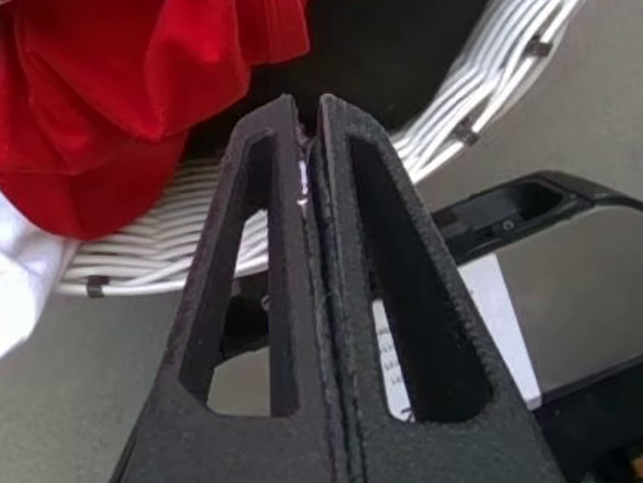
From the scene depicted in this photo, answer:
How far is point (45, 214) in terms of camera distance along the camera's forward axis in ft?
1.16

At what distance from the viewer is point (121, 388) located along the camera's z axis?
75.5 cm

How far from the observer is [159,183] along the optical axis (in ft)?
1.28

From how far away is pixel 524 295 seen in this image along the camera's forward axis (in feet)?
1.69

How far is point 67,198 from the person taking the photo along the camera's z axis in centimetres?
35.0

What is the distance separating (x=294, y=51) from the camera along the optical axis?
12.10 inches

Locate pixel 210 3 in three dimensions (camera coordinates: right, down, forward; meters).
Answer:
(-0.032, -0.067, 0.268)

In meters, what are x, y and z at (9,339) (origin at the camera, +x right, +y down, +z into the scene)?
(-0.121, 0.038, 0.363)

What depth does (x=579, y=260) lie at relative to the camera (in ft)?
1.70

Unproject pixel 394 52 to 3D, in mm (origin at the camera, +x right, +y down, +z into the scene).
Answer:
(28, -77, 394)

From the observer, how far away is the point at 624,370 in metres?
0.55

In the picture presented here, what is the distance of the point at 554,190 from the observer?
550 mm
